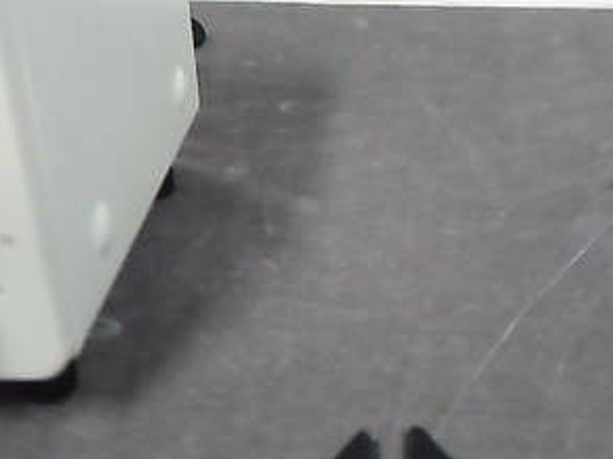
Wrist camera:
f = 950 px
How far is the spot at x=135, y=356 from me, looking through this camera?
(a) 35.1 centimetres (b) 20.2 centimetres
(a) 35.1 centimetres
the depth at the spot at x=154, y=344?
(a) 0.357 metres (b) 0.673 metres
(a) 0.357 metres
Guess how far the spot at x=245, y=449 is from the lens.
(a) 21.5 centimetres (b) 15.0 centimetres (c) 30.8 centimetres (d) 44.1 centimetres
(c) 30.8 centimetres
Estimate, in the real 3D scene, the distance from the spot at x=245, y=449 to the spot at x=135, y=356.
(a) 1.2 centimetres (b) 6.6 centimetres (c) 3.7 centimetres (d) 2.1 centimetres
(b) 6.6 centimetres
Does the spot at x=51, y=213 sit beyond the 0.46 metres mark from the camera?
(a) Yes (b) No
(b) No
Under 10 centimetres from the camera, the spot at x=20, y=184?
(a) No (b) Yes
(a) No
